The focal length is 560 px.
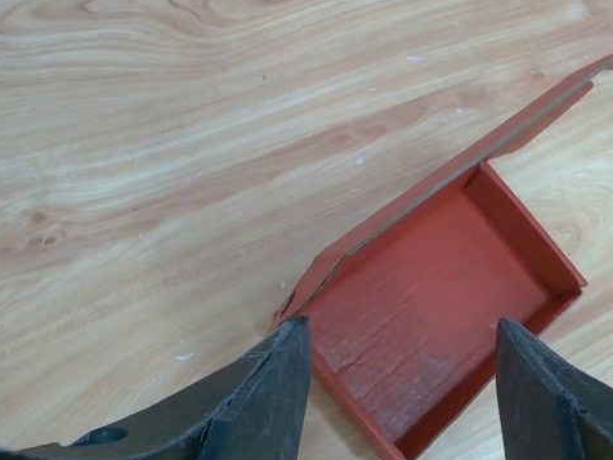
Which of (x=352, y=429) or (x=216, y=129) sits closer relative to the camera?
(x=352, y=429)

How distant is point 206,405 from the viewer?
90 mm

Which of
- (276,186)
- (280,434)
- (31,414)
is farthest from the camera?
(276,186)

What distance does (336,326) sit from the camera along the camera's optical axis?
254mm

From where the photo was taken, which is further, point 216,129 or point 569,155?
point 569,155

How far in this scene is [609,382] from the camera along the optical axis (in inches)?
10.33

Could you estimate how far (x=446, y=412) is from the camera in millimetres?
236

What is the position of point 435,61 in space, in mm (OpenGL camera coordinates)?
(75, 97, -317)

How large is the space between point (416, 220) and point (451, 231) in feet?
0.064

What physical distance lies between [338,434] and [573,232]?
0.169 m

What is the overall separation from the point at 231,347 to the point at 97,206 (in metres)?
0.085

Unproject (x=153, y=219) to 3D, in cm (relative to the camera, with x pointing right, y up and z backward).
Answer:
(-6.6, 0.4, -26.4)

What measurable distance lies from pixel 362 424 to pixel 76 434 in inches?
4.37

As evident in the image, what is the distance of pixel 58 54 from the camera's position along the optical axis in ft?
0.940

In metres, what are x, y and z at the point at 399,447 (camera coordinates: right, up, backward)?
(0.040, -0.094, -0.233)

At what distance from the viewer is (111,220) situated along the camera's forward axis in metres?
0.261

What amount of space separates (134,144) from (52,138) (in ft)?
0.110

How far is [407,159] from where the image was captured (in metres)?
0.292

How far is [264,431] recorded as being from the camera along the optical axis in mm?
101

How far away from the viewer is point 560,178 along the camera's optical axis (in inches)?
11.88

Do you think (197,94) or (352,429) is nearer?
(352,429)

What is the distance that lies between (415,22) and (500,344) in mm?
244

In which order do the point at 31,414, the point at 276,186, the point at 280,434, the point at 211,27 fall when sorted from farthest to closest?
the point at 211,27
the point at 276,186
the point at 31,414
the point at 280,434
